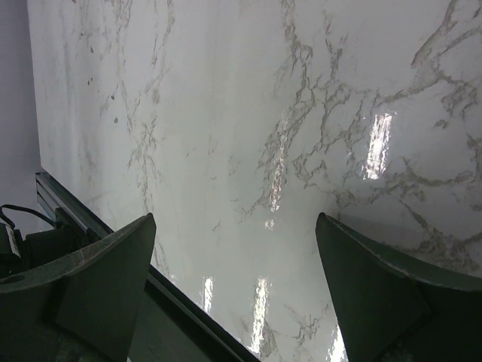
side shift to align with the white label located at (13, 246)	31 centimeters left
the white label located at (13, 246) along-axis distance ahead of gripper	12 centimeters
